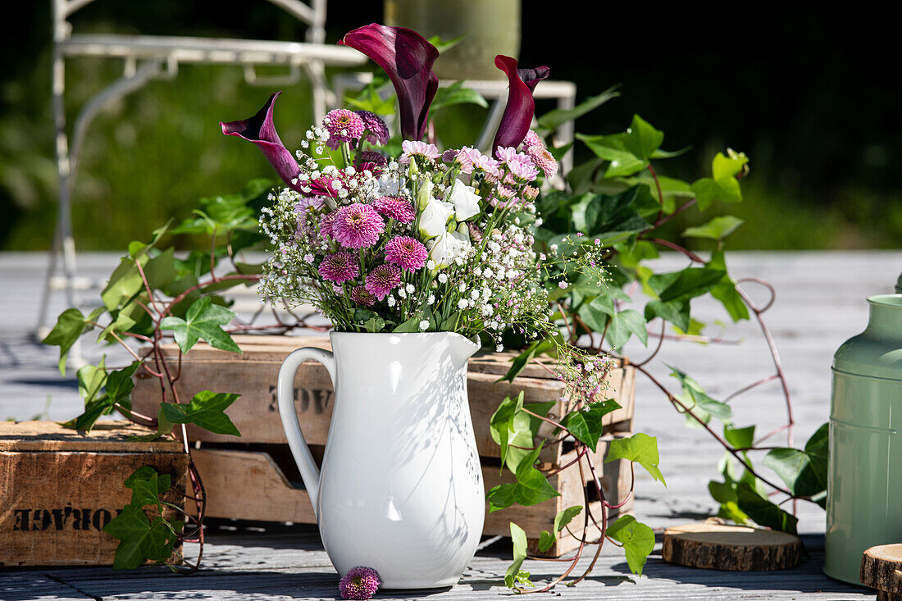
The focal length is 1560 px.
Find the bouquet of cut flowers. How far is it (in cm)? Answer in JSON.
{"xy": [408, 211], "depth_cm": 120.2}
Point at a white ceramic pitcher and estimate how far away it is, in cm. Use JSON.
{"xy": [394, 457], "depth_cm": 122.7}
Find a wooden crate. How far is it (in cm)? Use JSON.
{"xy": [276, 473], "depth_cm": 142.8}
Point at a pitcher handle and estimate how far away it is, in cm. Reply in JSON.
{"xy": [292, 415], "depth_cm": 128.2}
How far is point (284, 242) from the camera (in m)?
1.275
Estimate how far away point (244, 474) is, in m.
1.436
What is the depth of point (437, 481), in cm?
123.3
